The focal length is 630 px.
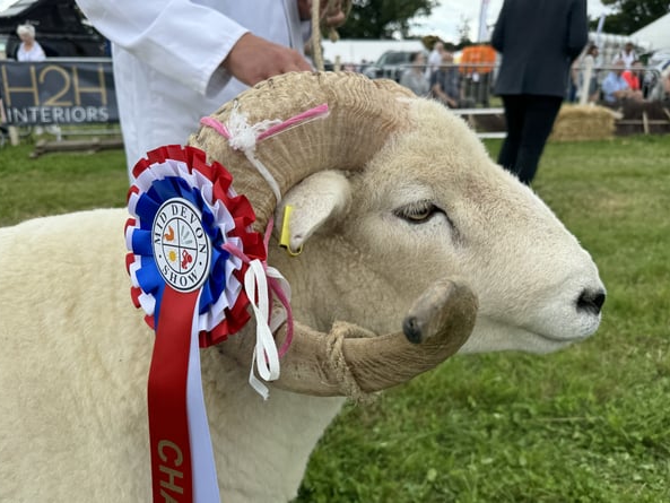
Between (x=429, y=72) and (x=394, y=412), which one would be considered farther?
(x=429, y=72)

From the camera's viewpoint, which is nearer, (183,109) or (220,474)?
(220,474)

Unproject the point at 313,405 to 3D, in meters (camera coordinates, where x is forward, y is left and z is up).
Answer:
(1.71, 0.06, -0.41)

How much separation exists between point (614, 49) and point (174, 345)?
108ft

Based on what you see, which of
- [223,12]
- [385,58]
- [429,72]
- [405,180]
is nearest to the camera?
[405,180]

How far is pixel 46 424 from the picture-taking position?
4.71 feet

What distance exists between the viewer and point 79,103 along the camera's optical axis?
10994 mm

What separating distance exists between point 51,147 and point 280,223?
10.8m

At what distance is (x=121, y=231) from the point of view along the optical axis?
68.3 inches

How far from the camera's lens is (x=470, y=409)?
324 centimetres

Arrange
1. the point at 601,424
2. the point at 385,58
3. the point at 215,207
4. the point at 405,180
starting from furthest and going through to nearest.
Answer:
the point at 385,58
the point at 601,424
the point at 405,180
the point at 215,207

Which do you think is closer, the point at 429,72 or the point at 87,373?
the point at 87,373

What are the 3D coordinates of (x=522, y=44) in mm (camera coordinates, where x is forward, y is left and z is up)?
(5411, -1611, 1776)

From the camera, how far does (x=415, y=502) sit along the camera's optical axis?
103 inches

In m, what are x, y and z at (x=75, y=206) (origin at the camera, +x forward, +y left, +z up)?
(6.85, 2.79, 0.49)

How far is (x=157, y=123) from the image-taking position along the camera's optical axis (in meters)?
2.11

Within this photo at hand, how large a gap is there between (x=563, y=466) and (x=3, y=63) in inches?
427

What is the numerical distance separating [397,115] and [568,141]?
1327 centimetres

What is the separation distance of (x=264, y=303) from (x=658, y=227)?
5.78 metres

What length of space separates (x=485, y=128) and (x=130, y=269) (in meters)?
13.9

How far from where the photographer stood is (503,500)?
8.50 ft

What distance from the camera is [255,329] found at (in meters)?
1.47

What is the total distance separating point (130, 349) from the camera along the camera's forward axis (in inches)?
59.7
